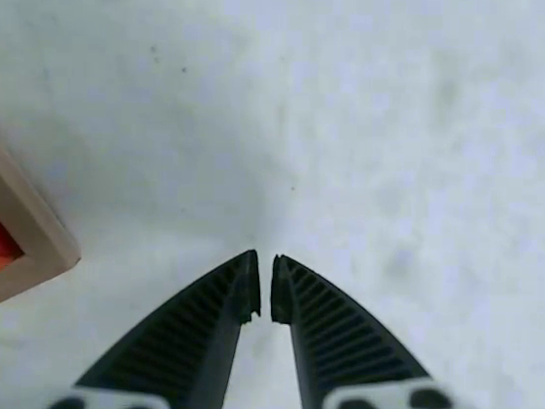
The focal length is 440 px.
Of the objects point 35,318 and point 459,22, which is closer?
point 459,22

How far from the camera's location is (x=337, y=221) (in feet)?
0.418

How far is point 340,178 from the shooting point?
12.2 centimetres

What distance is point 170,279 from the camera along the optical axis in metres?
0.139

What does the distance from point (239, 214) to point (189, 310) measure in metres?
0.035

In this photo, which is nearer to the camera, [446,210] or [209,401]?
[209,401]

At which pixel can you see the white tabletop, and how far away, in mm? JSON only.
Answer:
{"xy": [397, 114], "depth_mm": 115}

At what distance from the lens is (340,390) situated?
7.8 centimetres

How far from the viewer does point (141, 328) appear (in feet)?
0.319

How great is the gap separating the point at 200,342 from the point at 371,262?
5.9cm

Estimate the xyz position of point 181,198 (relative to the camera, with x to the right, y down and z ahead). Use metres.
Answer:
(-0.026, -0.002, 0.128)

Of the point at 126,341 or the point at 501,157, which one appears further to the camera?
the point at 501,157

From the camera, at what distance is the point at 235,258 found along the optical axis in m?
0.122

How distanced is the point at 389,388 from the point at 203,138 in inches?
3.05

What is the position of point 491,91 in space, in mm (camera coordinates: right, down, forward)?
(56, -29, 111)

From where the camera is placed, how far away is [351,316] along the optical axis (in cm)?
10.0

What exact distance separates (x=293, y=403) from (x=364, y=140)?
9.6 centimetres

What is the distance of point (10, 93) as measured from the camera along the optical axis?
0.393ft
